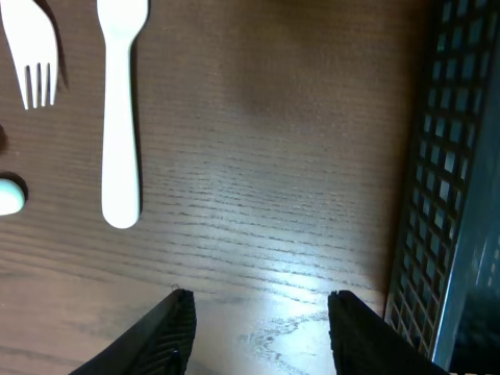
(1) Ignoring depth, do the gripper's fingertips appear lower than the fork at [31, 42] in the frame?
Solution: yes
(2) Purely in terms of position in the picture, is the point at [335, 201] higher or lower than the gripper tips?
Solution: higher
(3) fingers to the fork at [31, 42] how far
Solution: 7.1 inches
